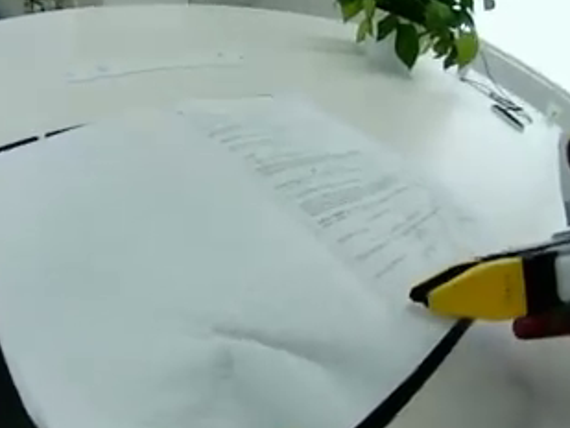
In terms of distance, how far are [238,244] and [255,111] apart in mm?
202

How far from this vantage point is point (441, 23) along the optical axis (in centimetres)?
69.4

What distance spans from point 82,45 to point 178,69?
0.197 meters

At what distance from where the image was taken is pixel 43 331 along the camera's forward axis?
0.148 meters

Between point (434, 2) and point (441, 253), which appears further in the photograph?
point (434, 2)

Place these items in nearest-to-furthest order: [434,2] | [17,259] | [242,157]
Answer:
[17,259]
[242,157]
[434,2]

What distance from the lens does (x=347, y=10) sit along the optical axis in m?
0.887

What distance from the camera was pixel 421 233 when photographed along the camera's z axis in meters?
0.282

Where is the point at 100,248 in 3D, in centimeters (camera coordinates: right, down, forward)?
(-10.1, 1.7, 19.7)

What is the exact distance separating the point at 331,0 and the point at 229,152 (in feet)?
9.045

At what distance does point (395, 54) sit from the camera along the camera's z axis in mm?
822

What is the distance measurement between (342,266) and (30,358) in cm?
17.6

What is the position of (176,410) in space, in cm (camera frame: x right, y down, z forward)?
(-4.2, 7.9, 13.8)

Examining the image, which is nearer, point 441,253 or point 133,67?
point 441,253

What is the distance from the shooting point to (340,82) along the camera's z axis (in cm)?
60.6

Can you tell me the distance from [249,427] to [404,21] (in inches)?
33.75

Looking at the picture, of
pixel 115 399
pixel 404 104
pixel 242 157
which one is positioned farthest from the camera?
pixel 404 104

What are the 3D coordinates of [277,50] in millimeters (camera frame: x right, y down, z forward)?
(-4, -309, 691)

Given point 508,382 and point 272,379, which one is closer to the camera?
point 272,379

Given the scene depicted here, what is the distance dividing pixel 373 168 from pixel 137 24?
0.604 m

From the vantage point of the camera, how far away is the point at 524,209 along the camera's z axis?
433mm

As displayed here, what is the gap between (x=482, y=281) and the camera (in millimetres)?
170

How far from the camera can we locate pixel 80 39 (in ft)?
1.808
